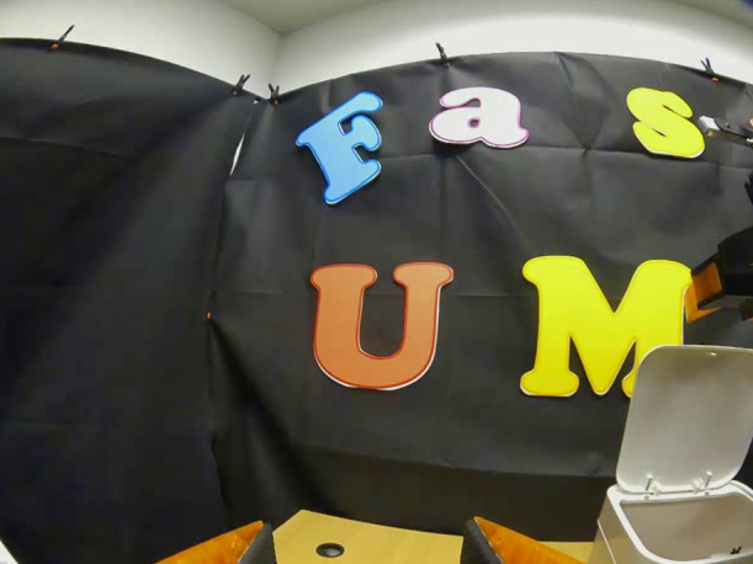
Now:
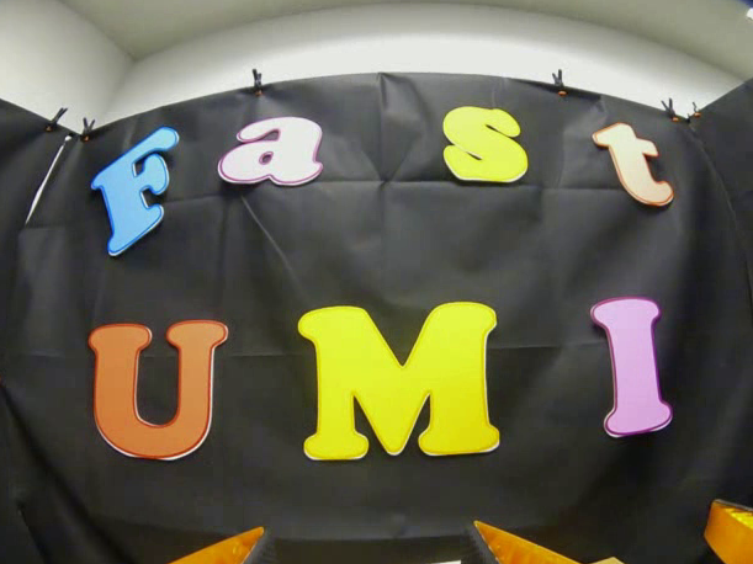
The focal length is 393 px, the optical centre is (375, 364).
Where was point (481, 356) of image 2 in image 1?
[679, 309]
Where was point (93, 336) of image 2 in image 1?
[315, 275]
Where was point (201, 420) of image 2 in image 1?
[425, 353]
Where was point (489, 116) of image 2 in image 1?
[664, 97]
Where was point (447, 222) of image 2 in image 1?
[645, 189]
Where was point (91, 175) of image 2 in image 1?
[294, 133]
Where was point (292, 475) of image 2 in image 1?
[503, 410]
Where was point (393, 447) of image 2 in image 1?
[600, 387]
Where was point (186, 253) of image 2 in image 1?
[406, 203]
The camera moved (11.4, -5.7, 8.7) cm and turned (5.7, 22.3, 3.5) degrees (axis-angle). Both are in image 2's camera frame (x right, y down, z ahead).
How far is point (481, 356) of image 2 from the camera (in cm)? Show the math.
Same point in image 1: (679, 309)
Lens distortion: too large to triangulate
Depth by eye ≈ 66.7 cm
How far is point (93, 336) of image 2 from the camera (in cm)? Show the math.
Same point in image 1: (315, 275)
Lens distortion: too large to triangulate
Depth by eye ≈ 62.6 cm
